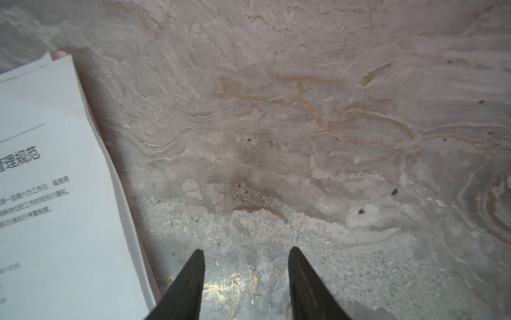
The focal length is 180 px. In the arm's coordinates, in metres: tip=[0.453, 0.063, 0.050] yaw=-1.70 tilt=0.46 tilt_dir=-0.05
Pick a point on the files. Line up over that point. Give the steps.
Files: at (55, 194)
Going straight down, the gripper lands at: (242, 231)
Error right in the image ~ -0.134 m
Error up in the image ~ 0.026 m
Image right, in the arm's axes = (cos(yaw), sin(yaw)) = (cos(-1.70), sin(-1.70)) = (-0.129, -0.992)
Image up, in the arm's axes = (-sin(yaw), cos(yaw)) = (0.992, -0.129)
Move = error right * image right + error up * image up = -0.134 * (-0.129, -0.992) + 0.026 * (0.992, -0.129) = (0.043, 0.130) m
Target = tip + move = (0.453, 0.063) + (0.043, 0.130) = (0.496, 0.193) m
Length of the move = sqrt(0.043**2 + 0.130**2) = 0.137 m
Lined up before moving (within 0.02 m)? 0.137 >= 0.02, so no
